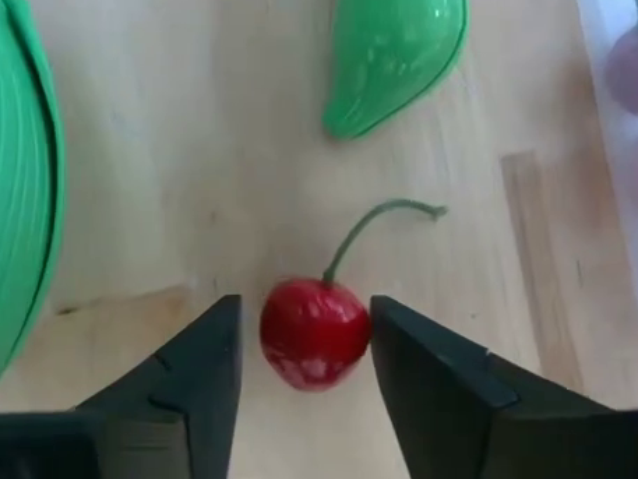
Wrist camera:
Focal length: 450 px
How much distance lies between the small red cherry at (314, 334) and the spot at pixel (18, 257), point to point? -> I'd say 6.2 centimeters.
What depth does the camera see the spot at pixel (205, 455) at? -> It's about 6.7 centimeters away.
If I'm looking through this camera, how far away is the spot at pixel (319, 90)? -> Looks like 11.5 centimeters.
